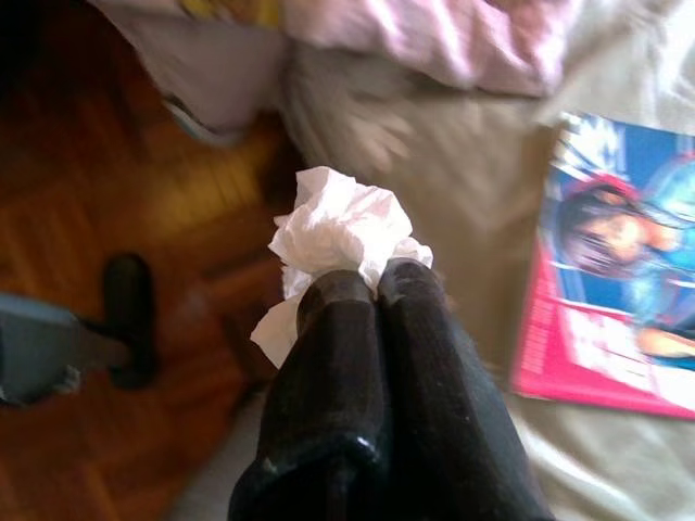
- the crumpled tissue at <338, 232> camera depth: 9.8 centimetres
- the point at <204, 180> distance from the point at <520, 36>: 56.1 centimetres
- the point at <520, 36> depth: 21.1 centimetres
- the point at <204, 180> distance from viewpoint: 68.1 centimetres
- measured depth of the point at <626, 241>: 23.3 centimetres
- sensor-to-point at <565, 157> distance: 22.7 centimetres
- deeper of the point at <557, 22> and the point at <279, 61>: the point at <279, 61>
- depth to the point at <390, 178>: 25.9 centimetres
